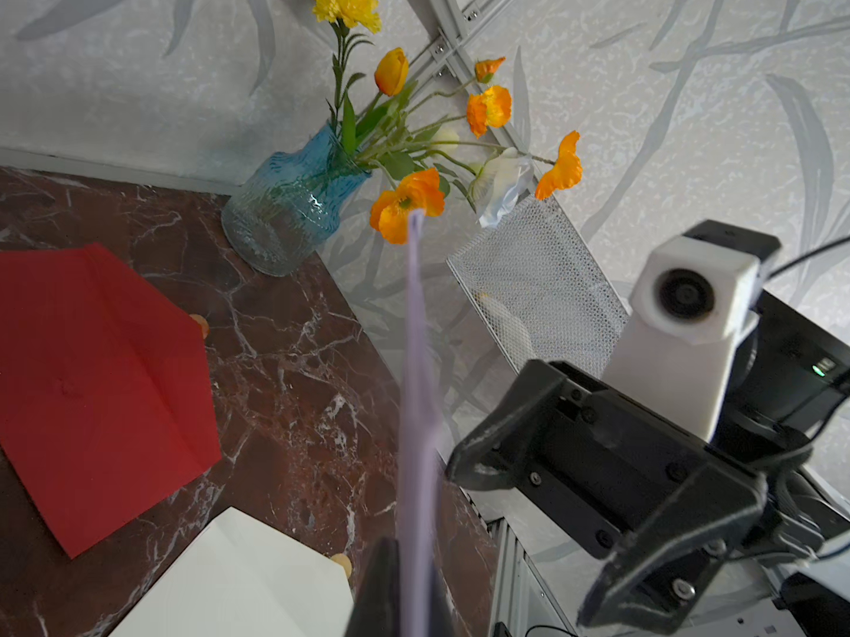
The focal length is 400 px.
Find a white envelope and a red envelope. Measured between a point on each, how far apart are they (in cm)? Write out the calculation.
White envelope: at (241, 617), depth ≈ 31.9 cm
Red envelope: at (76, 352), depth ≈ 31.7 cm
Gap across the image ≈ 23.9 cm
Depth gap = 31.9 - 31.7 = 0.2 cm
Distance = √(gap across the image² + depth gap²) = √(23.9² + 0.2²) = 23.9 cm
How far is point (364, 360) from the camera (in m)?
0.676
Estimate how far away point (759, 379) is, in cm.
20.8
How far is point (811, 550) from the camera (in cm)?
23.0
